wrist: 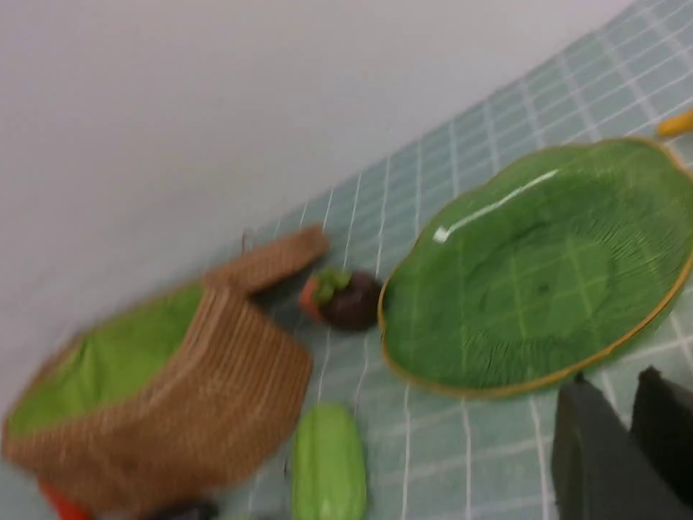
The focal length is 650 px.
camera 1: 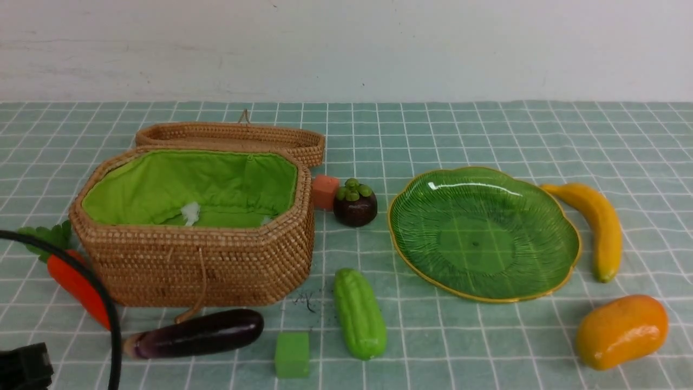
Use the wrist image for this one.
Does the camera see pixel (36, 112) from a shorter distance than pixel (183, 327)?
No

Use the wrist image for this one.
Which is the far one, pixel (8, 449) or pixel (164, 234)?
It's pixel (164, 234).

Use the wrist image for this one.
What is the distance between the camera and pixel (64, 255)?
It's 42.1 inches away.

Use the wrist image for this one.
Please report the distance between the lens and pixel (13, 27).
32.3 inches.

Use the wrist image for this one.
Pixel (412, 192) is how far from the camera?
Roughly 29.3 inches from the viewpoint.

